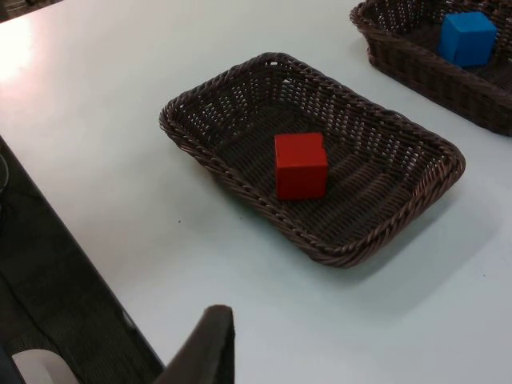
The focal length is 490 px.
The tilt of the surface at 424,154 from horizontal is 70°.
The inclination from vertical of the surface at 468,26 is 89°.
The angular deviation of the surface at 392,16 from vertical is 18°.
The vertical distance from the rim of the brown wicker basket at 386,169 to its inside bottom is 53 millimeters.
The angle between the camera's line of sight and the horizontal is 46°.
